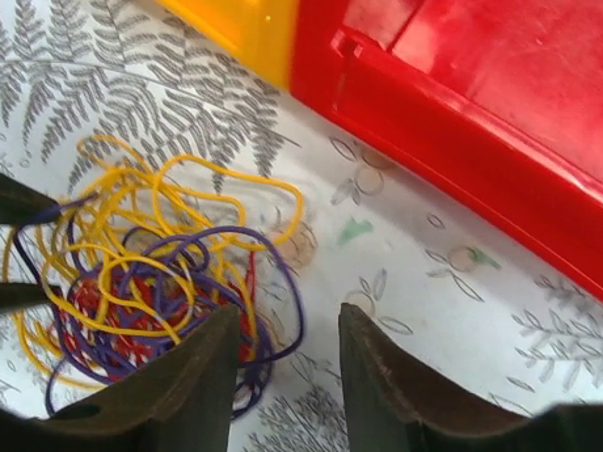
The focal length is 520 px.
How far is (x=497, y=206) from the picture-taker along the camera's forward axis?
4.99 inches

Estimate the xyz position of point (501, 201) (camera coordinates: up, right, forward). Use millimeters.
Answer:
(6, 48, 125)

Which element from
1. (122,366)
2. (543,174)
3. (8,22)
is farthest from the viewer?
(8,22)

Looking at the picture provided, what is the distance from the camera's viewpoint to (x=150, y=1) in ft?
0.637

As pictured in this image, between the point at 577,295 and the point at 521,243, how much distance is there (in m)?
0.040

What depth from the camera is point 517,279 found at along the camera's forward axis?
0.517ft

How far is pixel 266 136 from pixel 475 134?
0.082m

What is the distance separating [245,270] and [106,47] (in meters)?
0.103

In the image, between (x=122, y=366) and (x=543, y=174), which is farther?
(x=122, y=366)

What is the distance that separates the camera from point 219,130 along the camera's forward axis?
18.7 centimetres

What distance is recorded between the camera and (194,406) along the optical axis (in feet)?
0.278

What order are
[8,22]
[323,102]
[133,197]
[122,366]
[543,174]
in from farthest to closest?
[8,22] > [133,197] > [122,366] > [323,102] > [543,174]

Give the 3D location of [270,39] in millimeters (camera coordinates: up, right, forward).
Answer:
(48, -8, 136)

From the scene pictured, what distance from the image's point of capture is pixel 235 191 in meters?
0.185

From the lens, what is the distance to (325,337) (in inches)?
6.93

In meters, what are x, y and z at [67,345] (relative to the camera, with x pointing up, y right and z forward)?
(-0.042, -0.083, 0.178)

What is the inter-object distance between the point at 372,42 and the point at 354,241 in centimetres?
6.7

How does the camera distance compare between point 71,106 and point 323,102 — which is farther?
point 71,106

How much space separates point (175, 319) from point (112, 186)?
0.059 meters

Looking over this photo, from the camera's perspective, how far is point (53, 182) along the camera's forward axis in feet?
0.687

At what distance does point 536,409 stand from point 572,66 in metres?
0.102

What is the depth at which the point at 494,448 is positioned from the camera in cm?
4.2
